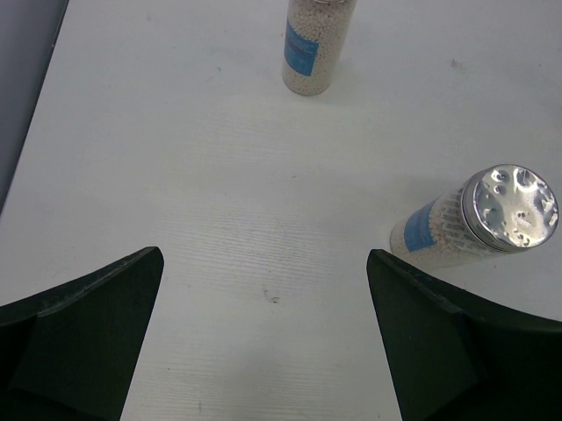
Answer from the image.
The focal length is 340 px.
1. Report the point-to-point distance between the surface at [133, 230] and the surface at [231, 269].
108 millimetres.
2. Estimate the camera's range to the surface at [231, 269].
340 millimetres.
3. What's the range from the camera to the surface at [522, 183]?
215 millimetres.
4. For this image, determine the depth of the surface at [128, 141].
369 millimetres.
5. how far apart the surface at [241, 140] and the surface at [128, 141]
122 millimetres.
